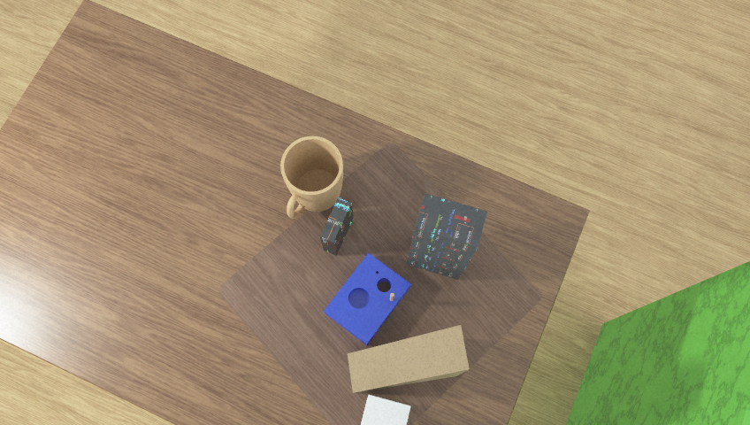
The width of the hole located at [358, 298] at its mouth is 3 cm.
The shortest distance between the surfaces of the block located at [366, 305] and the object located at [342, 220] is 4 cm.
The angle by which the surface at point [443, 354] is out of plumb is 46°.
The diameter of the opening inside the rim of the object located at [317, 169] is 8 cm.
